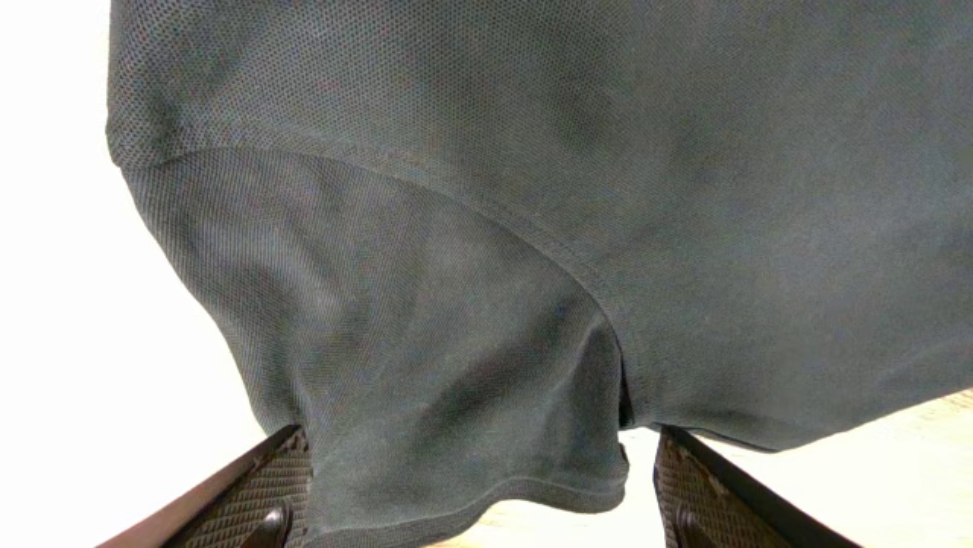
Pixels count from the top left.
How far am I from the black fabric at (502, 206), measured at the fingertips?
The fingertips are 2.9 inches from the black fabric at (502, 206).
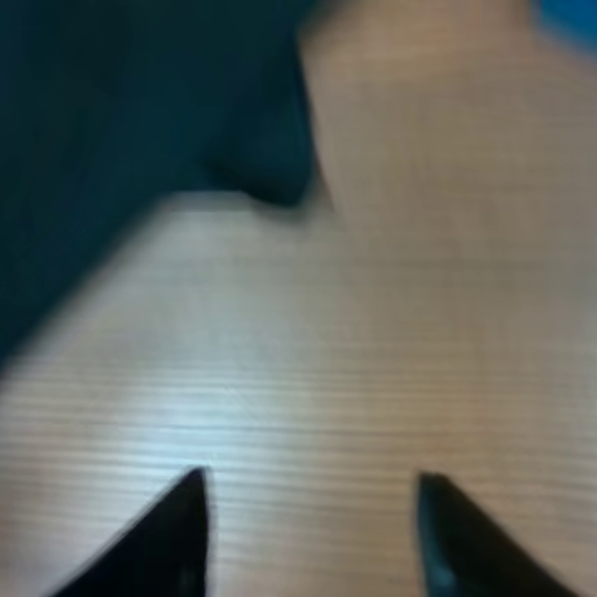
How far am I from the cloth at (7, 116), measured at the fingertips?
The fingertips are 9.3 inches from the cloth at (7, 116).
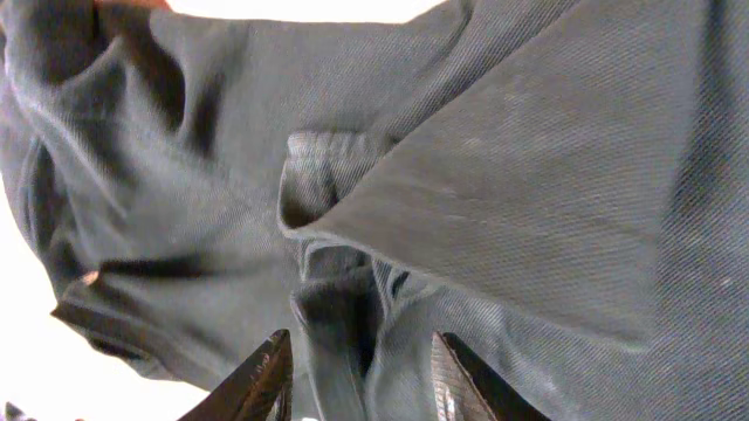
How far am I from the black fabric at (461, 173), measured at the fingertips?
The fingertips are 2.4 inches from the black fabric at (461, 173).
